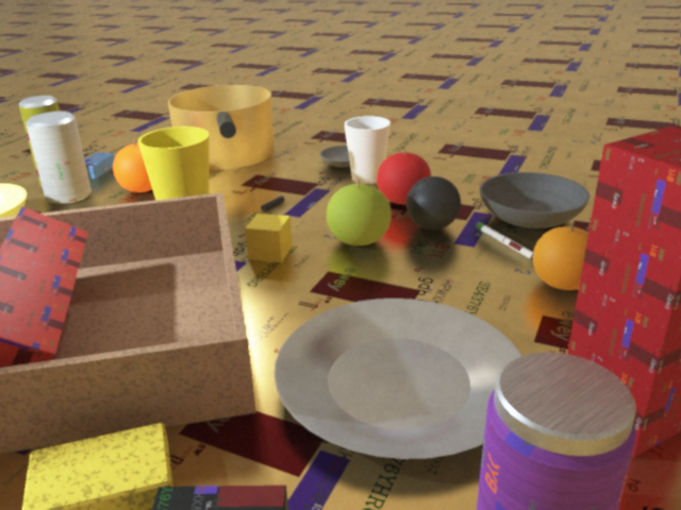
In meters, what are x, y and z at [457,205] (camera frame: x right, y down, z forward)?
(0.140, -0.060, 0.794)

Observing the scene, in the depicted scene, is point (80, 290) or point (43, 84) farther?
point (43, 84)

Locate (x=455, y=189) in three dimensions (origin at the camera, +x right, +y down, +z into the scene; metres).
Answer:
(0.140, -0.080, 0.799)

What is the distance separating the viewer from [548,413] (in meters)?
0.36

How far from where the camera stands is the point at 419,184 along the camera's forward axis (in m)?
0.80

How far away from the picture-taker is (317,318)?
2.038 feet

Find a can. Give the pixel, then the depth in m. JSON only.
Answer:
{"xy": [59, 157], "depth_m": 0.892}

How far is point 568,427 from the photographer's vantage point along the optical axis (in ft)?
1.14

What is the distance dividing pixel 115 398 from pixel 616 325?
0.38 m

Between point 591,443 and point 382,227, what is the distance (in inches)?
17.62

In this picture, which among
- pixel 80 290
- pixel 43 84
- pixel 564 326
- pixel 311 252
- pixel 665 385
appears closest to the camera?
pixel 665 385

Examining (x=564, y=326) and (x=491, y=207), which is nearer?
(x=564, y=326)

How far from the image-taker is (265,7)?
8.799 feet

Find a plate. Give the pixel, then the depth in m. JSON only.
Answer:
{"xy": [393, 376], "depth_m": 0.567}

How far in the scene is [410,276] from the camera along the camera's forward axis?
724 mm

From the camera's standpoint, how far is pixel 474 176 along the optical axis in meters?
0.98

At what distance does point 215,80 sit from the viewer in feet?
5.19

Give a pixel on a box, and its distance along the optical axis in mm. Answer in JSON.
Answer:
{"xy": [20, 298], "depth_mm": 542}

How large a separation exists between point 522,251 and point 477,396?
0.27 meters

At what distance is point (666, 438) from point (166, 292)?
48.7 cm
